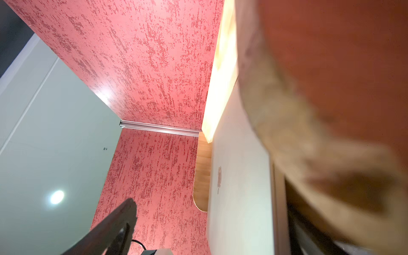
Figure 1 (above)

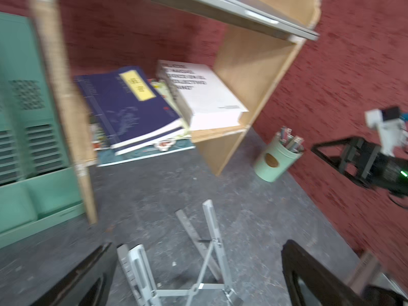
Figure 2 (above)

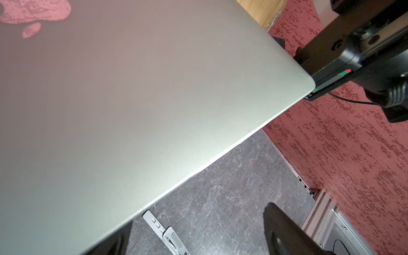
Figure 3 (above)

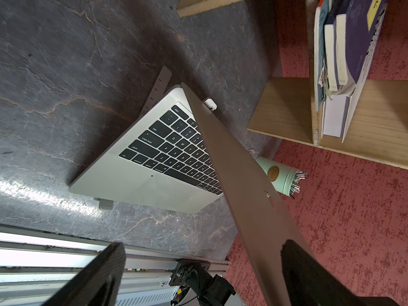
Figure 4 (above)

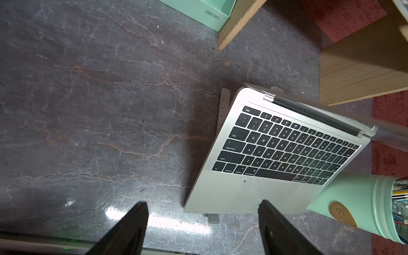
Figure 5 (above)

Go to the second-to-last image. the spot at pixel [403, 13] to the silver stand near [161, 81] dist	0.584 metres.
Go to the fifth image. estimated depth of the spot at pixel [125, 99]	0.231 metres.
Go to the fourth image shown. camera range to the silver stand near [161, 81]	0.299 metres.
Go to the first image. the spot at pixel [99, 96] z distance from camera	0.630 metres.
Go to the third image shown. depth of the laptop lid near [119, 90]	0.085 metres.
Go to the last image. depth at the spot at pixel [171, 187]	0.245 metres.
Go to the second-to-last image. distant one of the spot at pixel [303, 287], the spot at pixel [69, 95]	The spot at pixel [69, 95].
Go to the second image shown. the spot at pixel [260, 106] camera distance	0.426 metres.
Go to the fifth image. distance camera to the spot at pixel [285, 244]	0.065 metres.
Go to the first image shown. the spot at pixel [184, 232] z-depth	0.694 metres.
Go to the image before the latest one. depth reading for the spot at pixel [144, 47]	0.267 metres.
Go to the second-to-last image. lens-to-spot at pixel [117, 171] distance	0.237 metres.
